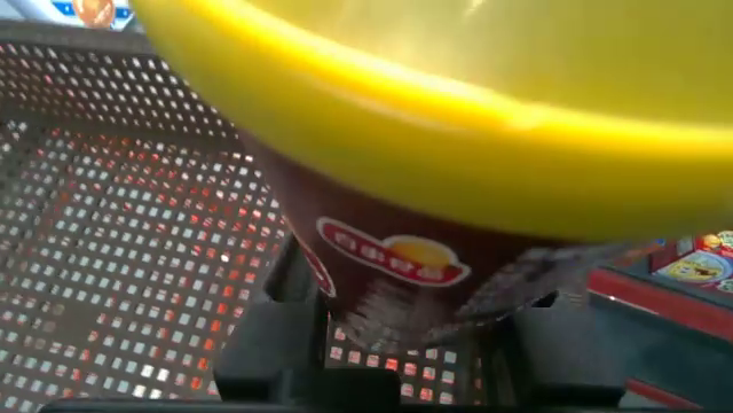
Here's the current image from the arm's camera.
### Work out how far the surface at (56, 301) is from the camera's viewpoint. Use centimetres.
25.6 cm

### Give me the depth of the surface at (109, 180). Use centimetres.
29.2 cm

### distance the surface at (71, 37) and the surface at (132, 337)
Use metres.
0.220 m

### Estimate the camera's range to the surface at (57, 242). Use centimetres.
27.3 cm

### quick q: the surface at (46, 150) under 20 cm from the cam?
no

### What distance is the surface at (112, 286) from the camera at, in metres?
0.258 m

